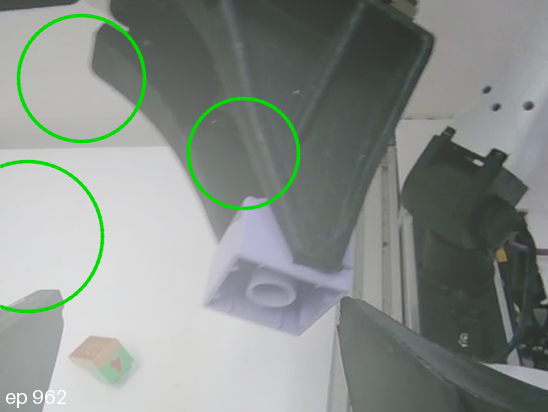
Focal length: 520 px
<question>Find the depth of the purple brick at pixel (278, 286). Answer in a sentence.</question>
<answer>I'd say 5.5 inches.</answer>
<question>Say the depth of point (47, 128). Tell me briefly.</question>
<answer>About 33.4 inches.</answer>
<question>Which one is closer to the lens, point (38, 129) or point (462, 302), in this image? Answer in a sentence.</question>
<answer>The closer one is point (462, 302).</answer>
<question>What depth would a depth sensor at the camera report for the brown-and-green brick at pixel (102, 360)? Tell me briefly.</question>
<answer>Maybe 17.4 inches.</answer>
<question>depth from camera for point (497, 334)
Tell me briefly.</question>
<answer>18.4 inches, roughly.</answer>
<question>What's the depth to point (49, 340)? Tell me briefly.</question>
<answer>5.3 inches.</answer>
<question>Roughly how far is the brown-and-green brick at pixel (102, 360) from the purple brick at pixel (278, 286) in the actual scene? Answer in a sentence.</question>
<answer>It comes to 14.1 inches.</answer>
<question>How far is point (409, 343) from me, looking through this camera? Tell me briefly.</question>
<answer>Somewhere near 4.2 inches.</answer>
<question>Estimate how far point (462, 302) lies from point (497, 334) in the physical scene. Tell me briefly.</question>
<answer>Somewhere around 1.7 inches.</answer>
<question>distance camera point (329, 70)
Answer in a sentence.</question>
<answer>The depth is 5.9 inches.</answer>
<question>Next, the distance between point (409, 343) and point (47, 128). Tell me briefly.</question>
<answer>Approximately 33.9 inches.</answer>
